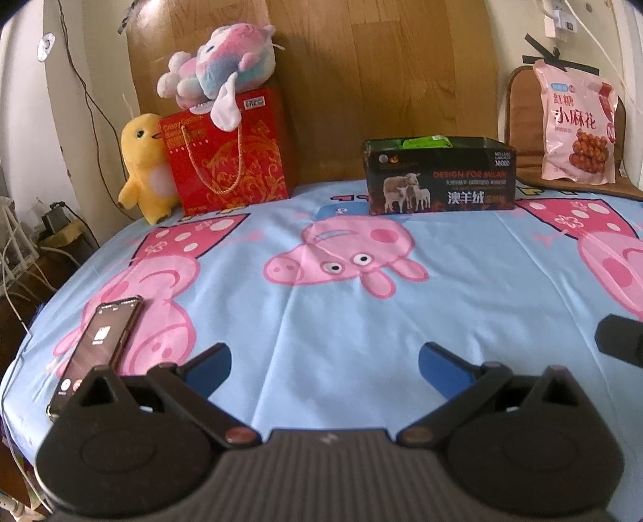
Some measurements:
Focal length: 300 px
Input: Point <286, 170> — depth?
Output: 0.489 metres.
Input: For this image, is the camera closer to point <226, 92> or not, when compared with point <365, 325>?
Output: No.
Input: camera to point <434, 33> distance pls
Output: 0.378 metres.
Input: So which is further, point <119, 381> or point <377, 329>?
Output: Point <377, 329>.
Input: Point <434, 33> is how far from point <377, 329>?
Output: 0.522 metres.
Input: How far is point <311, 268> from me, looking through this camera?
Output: 0.292 metres.
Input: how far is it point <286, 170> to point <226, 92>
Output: 0.174 metres.
